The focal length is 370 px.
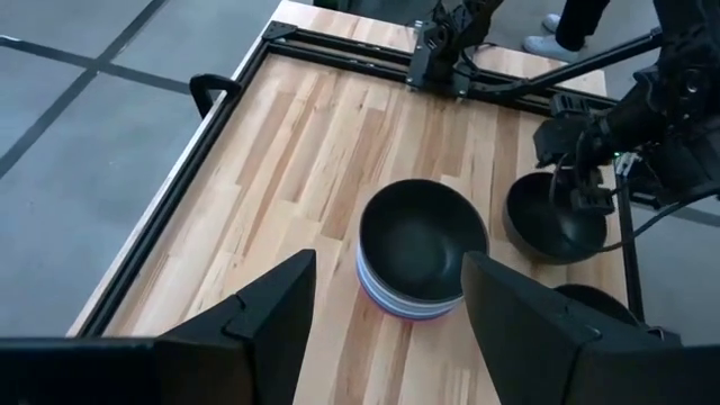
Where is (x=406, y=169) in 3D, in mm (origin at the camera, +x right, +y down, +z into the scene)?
(80, -66, 661)

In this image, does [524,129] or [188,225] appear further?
[524,129]

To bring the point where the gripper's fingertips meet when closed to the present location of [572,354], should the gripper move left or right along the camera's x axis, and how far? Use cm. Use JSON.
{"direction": "right", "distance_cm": 2.4}

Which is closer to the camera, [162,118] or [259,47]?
[259,47]

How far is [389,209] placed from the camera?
0.43 meters

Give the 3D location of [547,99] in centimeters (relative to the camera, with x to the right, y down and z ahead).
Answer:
(38.8, -22.3, 75.9)

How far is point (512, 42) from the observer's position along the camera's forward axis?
2187 millimetres

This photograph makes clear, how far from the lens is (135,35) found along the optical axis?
83.58 inches

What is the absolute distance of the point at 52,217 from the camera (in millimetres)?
1528

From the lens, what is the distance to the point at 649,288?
1.53 metres

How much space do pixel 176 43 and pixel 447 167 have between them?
210.0 cm

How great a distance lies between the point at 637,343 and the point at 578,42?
97.88 inches

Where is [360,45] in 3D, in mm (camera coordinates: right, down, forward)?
(-4, -350, 795)

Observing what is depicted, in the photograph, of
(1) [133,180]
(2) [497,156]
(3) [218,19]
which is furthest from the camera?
(3) [218,19]

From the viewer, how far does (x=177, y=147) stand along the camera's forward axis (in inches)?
68.60

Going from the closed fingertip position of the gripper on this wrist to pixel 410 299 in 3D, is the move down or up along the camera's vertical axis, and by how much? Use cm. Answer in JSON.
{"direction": "down", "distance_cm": 8.0}

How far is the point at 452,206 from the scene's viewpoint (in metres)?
0.43

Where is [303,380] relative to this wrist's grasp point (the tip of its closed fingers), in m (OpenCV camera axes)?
(-0.088, 0.212, 0.368)

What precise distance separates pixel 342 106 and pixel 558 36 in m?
1.96

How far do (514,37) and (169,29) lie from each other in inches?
82.34

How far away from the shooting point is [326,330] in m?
0.51

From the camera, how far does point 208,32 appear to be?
2.17 m

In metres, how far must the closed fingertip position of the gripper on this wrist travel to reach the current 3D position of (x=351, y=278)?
0.45

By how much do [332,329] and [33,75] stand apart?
7.779ft

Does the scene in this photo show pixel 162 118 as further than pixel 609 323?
Yes

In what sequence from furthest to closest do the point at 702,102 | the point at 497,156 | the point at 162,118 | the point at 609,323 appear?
1. the point at 162,118
2. the point at 497,156
3. the point at 702,102
4. the point at 609,323

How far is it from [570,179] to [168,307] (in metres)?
0.59
